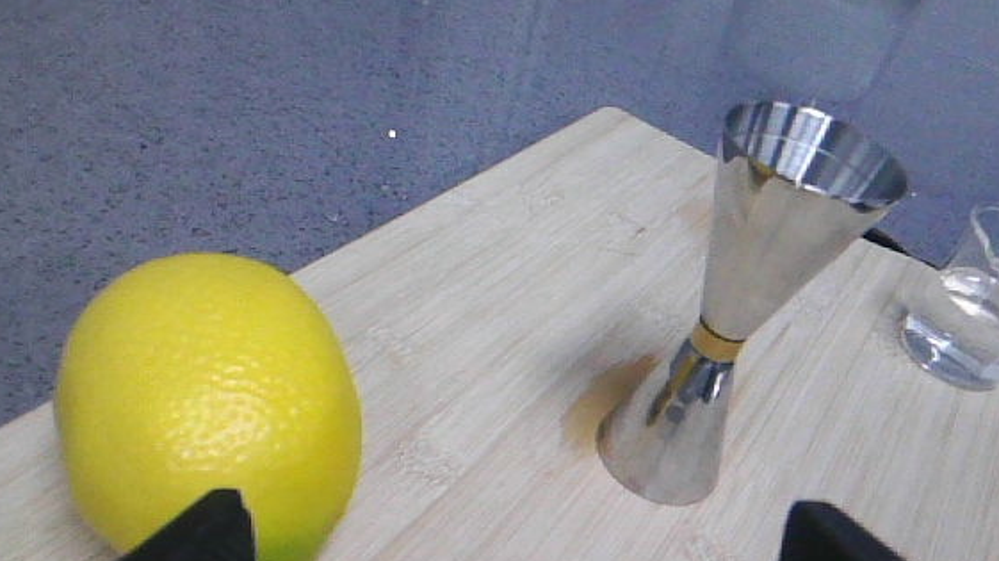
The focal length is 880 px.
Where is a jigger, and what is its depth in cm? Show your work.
Location: (736, 325)
Edge pixels: (609, 472), (837, 120)
Apparent span = √((837 − 609)² + (472 − 120)²) = 419 px
Real span ≈ 12.2 cm
Distance from the camera = focal length × real span ÷ apparent span = 880 × 12.2 ÷ 419 = 25.6 cm
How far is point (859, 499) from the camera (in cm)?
29.2
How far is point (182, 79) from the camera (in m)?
0.429
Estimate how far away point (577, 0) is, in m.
0.660
